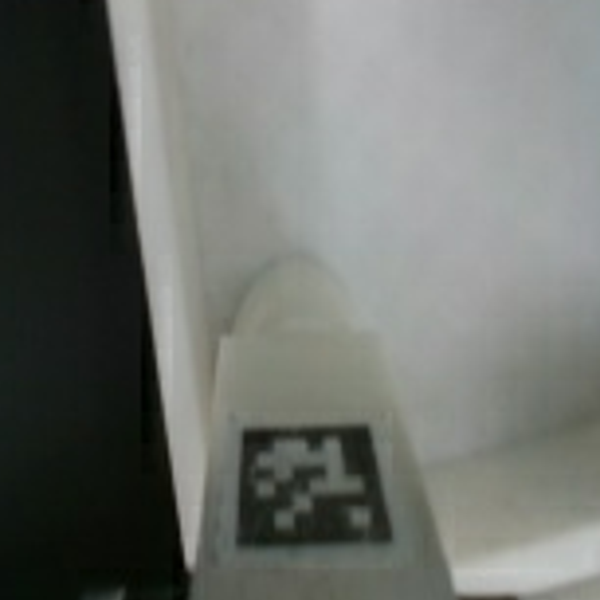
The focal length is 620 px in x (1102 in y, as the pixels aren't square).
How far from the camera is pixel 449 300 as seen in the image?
0.14 m

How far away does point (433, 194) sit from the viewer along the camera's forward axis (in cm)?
14.0

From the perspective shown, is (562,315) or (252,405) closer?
(252,405)

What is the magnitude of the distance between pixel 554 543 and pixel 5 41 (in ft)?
0.44

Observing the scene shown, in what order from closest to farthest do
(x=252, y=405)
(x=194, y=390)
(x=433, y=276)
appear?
(x=252, y=405) < (x=194, y=390) < (x=433, y=276)

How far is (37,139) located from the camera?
0.447 feet

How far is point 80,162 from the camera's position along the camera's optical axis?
137 mm

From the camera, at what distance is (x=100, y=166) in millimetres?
138

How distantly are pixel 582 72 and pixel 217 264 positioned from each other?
8.3 centimetres

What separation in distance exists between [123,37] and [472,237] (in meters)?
0.08

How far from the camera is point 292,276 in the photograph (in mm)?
139

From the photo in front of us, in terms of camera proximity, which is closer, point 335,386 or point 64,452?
point 335,386

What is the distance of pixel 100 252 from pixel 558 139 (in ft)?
0.34

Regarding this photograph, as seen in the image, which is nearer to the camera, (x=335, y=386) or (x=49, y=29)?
(x=335, y=386)

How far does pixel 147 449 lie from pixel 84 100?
0.05 metres

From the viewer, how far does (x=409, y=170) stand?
0.14 m

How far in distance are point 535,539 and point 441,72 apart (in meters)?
0.06

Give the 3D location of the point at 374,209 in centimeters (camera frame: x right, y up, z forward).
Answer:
(1.7, 1.1, 14.0)

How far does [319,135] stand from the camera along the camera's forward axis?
0.448ft

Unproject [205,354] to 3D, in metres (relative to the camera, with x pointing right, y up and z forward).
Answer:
(-0.021, -0.007, 0.136)

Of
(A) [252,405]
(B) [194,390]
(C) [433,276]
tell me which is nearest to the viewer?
(A) [252,405]

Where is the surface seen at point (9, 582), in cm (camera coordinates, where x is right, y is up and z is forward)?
(-7.4, -4.1, 15.5)

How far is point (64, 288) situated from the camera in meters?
0.14
